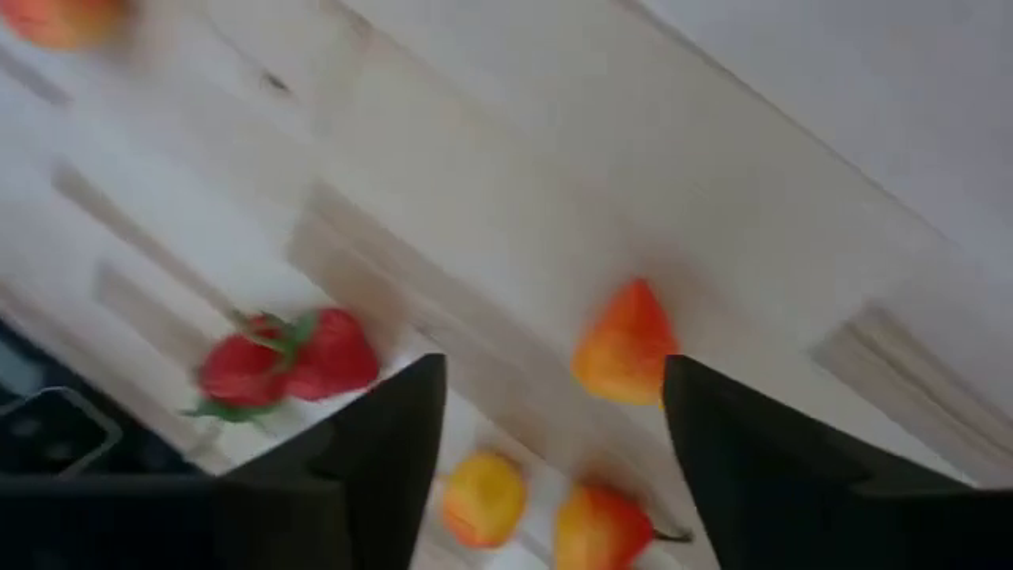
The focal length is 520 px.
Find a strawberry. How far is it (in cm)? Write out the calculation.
Location: (336, 363)
Opposite edges: (315, 313), (337, 393)
Size in the image = sqrt((337 - 315)^2 + (393 - 313)^2) = 83 px
Physical size ≈ 2.9 cm
Depth = focal length * physical size / size in the image = 520 * 2.9 / 83 = 18.2 cm
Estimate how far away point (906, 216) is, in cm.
12.5
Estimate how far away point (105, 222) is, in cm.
21.0
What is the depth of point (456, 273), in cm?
17.0
